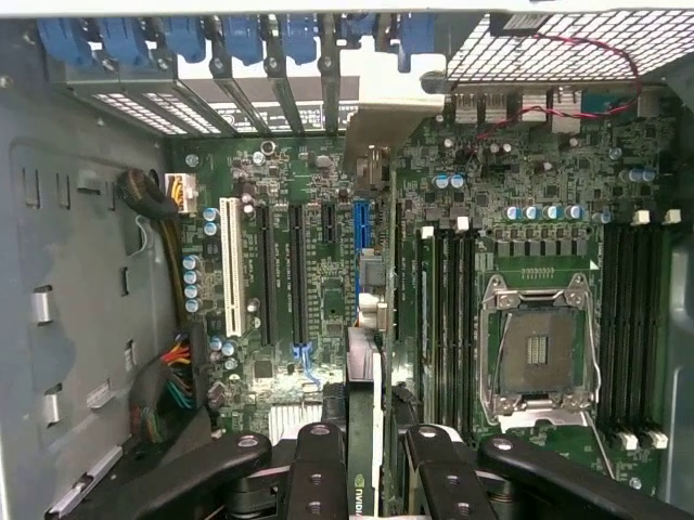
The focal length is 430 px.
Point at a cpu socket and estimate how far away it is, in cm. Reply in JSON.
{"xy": [536, 360], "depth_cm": 28.4}
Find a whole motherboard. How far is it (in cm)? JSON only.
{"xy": [522, 238], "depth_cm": 27.7}
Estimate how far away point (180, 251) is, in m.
0.270
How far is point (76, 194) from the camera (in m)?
0.177
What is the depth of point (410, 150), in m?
0.271
